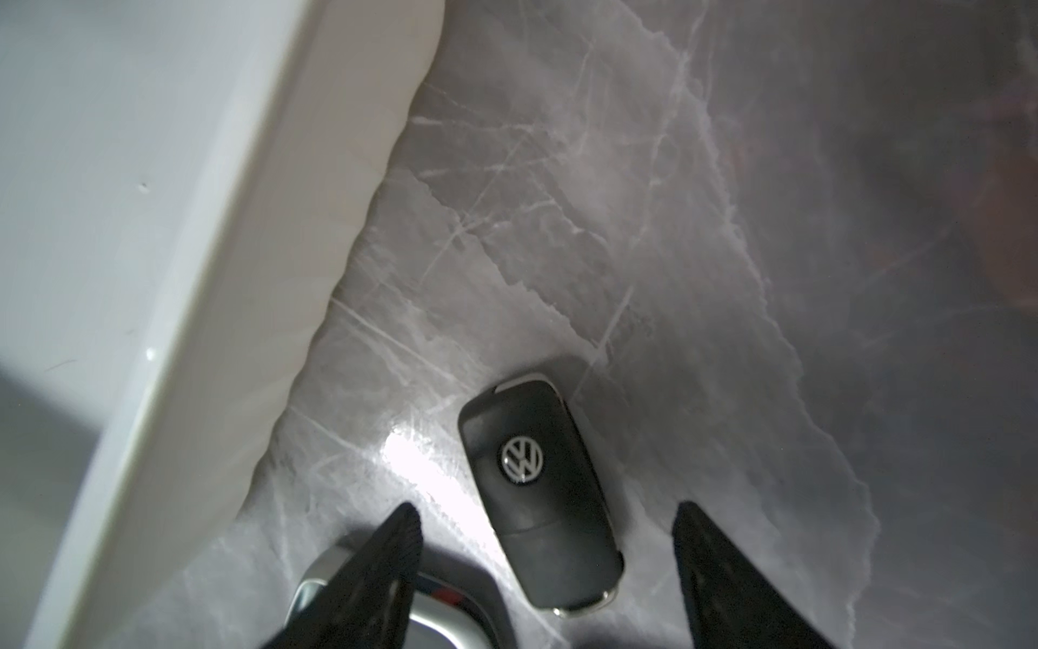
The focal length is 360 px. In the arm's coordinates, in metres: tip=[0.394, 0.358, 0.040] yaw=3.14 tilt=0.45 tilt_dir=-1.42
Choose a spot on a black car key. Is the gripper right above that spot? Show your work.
Black car key: pixel (539, 483)
Where the gripper would land: (535, 508)
Offset right in the picture ≈ 0.001 m
Offset up in the picture ≈ 0.006 m
Picture right, in the arm's axes = (cos(yaw), sin(yaw)) = (cos(3.14), sin(3.14)) = (-1.000, 0.002)
Picture up, in the arm's axes = (-sin(yaw), cos(yaw)) = (-0.002, -1.000)
Move = offset right × picture right + offset up × picture up = 0.001 × (-1.000, 0.002) + 0.006 × (-0.002, -1.000) = (-0.001, -0.006) m
Goal = tip + move = (0.394, 0.358) + (-0.001, -0.006) = (0.393, 0.352) m
Distance to move = √((-0.001)² + (-0.006)²) = 0.006 m
Lined up (within 0.02 m)? 0.006 < 0.02, so yes
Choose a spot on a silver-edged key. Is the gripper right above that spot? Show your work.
Silver-edged key: pixel (449, 618)
Where the gripper would land: (535, 508)
Offset right in the picture ≈ -0.028 m
Offset up in the picture ≈ -0.040 m
Picture right, in the arm's axes = (cos(yaw), sin(yaw)) = (cos(3.14), sin(3.14)) = (-1.000, 0.002)
Picture up, in the arm's axes = (-sin(yaw), cos(yaw)) = (-0.002, -1.000)
Move = offset right × picture right + offset up × picture up = -0.028 × (-1.000, 0.002) + (-0.040) × (-0.002, -1.000) = (0.028, 0.040) m
Goal = tip + move = (0.394, 0.358) + (0.028, 0.040) = (0.422, 0.398) m
Distance to move = √(0.028² + 0.040²) = 0.049 m
Lined up (within 0.02 m)? 0.049 ≥ 0.02, so no
